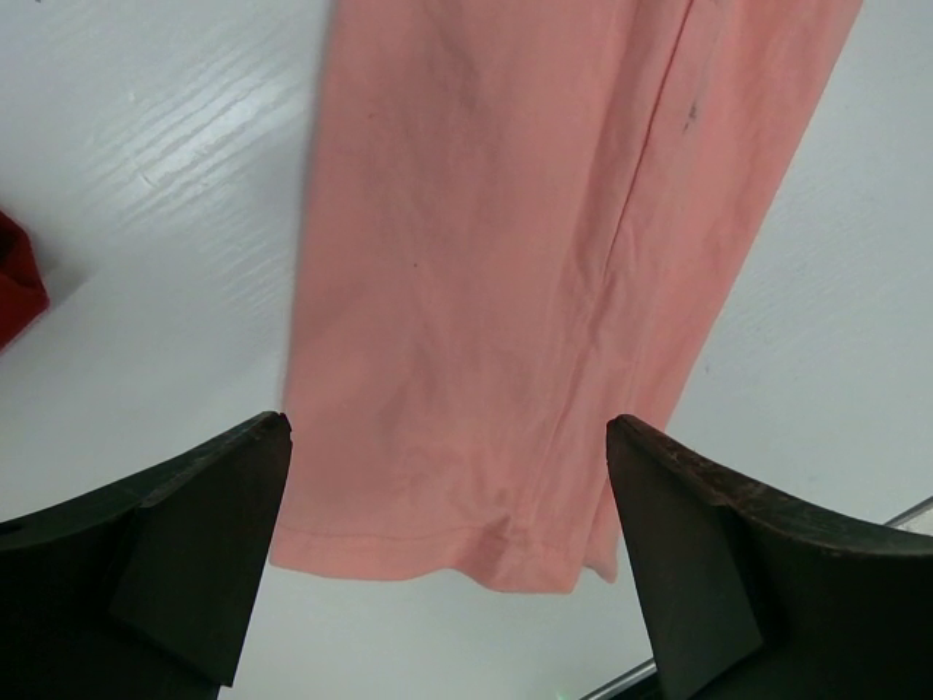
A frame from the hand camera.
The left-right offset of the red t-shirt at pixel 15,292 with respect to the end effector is 14.3 cm to the left.
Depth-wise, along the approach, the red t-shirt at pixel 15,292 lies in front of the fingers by 5.2 cm.
